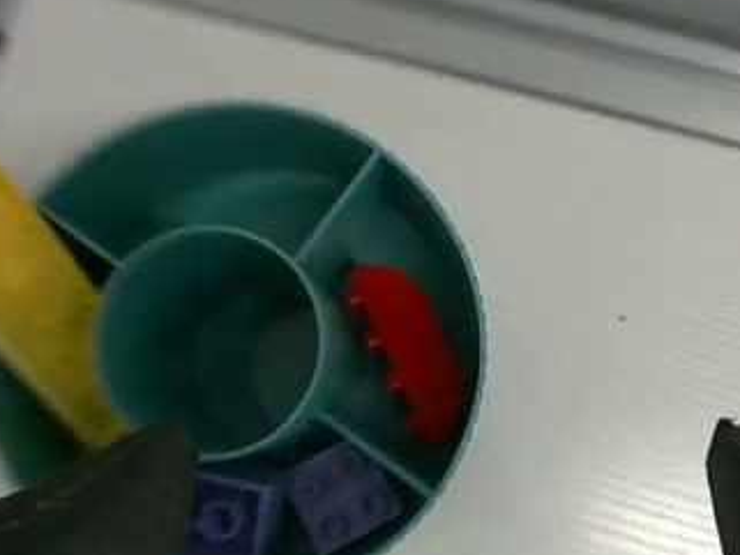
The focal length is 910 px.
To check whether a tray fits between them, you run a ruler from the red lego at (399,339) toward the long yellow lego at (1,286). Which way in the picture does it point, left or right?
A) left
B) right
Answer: A
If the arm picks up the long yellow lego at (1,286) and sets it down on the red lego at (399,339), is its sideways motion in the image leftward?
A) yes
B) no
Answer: B
